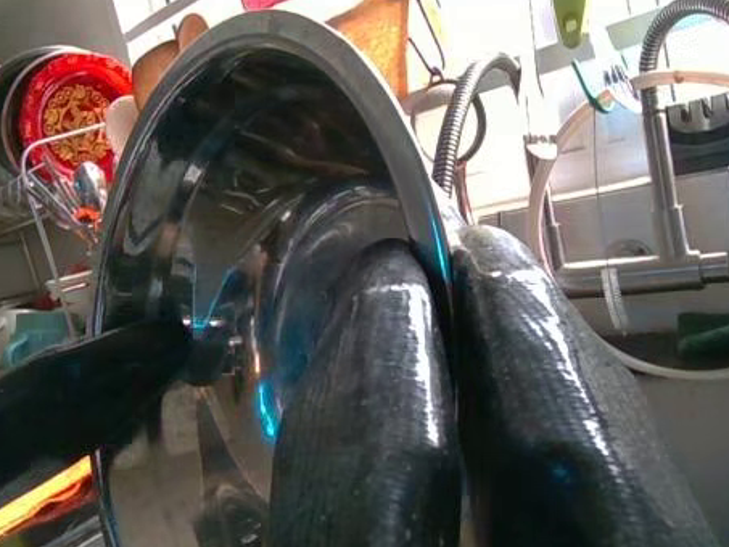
What's the camera depth reading for the spot at (158, 15)?

around 879 millimeters

What's the camera depth reading for the spot at (166, 271)?

around 203 millimeters

What's the camera depth reading for the spot at (610, 134)?

around 505 millimeters

What's the camera depth reading for the spot at (687, 163)?

around 481 millimeters

What's the camera depth reading for the spot at (272, 147)?

around 172 millimeters

What's the camera depth reading for the spot at (393, 65)?

around 636 millimeters

More than 200 millimeters between the camera and the spot at (15, 541)?

yes

